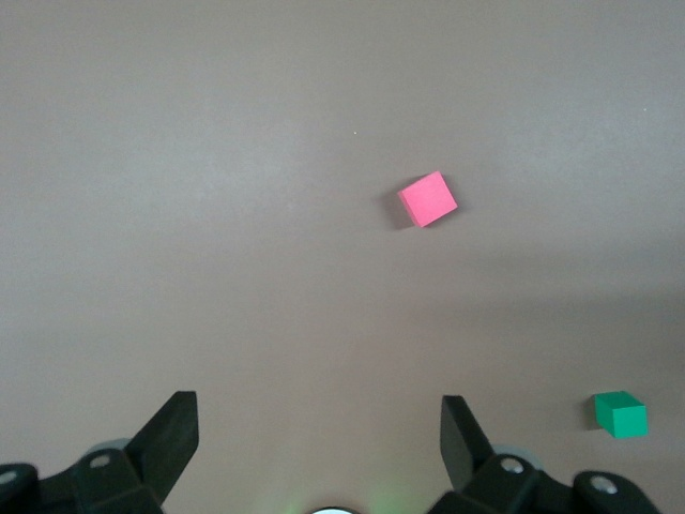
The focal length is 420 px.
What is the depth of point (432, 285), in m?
0.664
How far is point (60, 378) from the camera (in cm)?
70.9
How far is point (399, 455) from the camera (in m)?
0.708
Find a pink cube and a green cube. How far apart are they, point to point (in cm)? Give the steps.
Pink cube: pixel (428, 198), depth ≈ 58.6 cm
Green cube: pixel (621, 413), depth ≈ 63.3 cm
Gap across the image ≈ 44.6 cm
Depth gap = 63.3 - 58.6 = 4.7 cm
Straight-line distance = sqrt(gap across the image^2 + depth gap^2) = sqrt(44.6^2 + 4.7^2) = 44.8 cm
